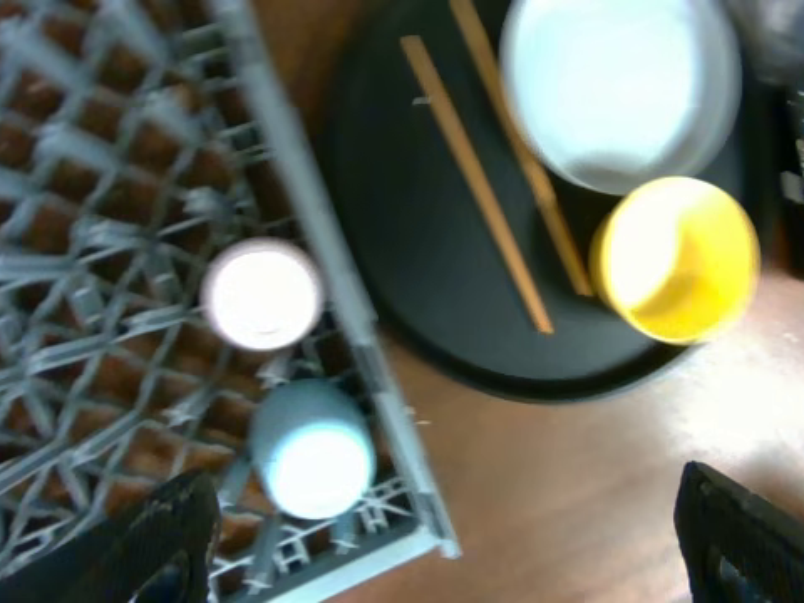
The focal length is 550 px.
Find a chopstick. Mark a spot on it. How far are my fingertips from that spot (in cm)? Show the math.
Where the fingertips would meet: pixel (446, 495), depth ≈ 9.5 cm
Chopstick: pixel (448, 123), depth ≈ 40.0 cm
Forward = object depth - fingertip depth = 40.0 - 9.5 = 30.5 cm
Right of the fingertips ≈ -0.2 cm
Down from the fingertips ≈ -16.6 cm
Distance = √(forward² + right² + down²) = √(30.5² + (-0.2)² + (-16.6)²) = 34.7 cm
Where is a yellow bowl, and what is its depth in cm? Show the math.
Location: (675, 245)
Opposite edges: (628, 320), (733, 198)
Apparent span = √((733 - 628)² + (320 - 198)²) = 161 px
Real span ≈ 11.8 cm
Distance = focal length × real span / apparent span = 550 × 11.8 / 161 = 40.3 cm
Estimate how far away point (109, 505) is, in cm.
37.0
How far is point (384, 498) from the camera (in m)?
0.40
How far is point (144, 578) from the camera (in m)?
0.07
